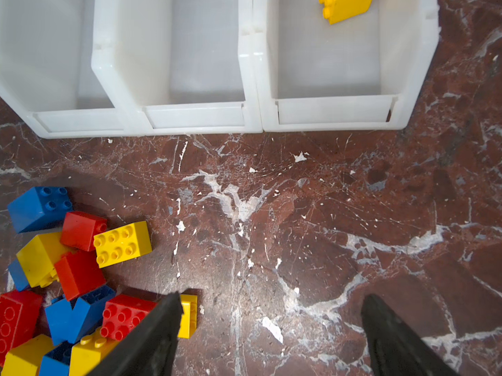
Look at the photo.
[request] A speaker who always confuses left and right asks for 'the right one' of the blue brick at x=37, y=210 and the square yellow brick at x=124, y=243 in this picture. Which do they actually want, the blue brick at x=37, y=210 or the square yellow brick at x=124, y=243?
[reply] The blue brick
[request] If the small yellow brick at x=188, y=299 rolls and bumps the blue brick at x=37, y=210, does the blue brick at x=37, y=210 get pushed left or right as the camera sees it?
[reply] Left
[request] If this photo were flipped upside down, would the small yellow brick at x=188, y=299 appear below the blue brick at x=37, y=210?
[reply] No
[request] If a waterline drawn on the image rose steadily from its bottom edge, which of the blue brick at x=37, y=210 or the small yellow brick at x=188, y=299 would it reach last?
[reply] The blue brick
